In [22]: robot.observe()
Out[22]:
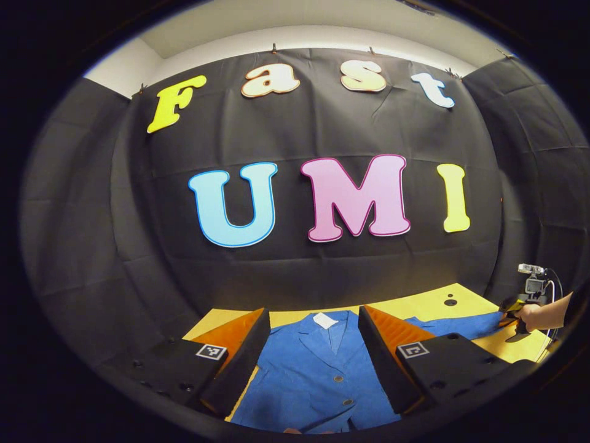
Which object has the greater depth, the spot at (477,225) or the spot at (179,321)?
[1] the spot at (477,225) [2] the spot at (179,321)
2
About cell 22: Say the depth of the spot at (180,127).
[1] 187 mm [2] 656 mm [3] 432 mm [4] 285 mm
2
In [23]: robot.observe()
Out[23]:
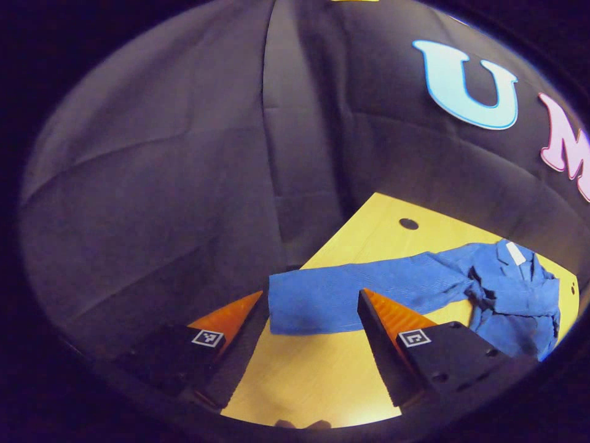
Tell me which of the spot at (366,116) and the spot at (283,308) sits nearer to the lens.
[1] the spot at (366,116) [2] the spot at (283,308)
2
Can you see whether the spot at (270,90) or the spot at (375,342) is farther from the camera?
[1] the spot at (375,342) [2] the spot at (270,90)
2
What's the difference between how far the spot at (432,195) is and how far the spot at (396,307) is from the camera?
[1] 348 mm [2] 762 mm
1
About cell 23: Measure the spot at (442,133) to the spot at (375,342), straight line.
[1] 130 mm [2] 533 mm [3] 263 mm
2
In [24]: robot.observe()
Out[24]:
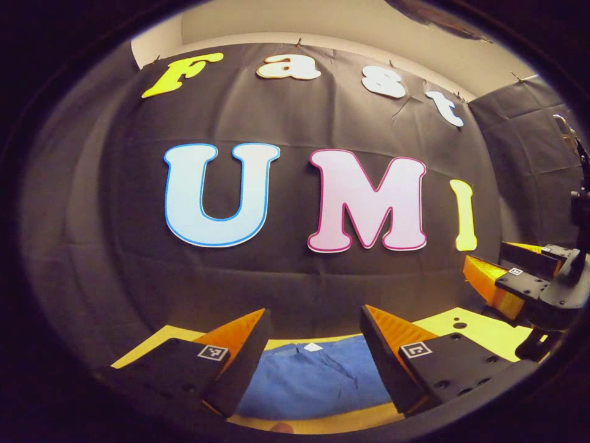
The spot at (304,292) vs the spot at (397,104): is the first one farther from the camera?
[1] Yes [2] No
2
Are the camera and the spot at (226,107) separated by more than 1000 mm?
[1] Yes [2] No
2
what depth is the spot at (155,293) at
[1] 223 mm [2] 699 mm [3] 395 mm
3
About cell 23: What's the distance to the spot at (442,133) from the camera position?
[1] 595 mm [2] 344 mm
2
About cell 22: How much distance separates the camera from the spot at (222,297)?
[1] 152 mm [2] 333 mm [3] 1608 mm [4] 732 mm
4
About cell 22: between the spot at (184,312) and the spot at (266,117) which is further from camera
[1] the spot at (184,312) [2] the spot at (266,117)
1
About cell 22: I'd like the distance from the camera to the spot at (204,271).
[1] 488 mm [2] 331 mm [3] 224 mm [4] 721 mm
4
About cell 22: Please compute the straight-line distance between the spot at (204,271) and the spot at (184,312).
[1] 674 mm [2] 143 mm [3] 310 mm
3
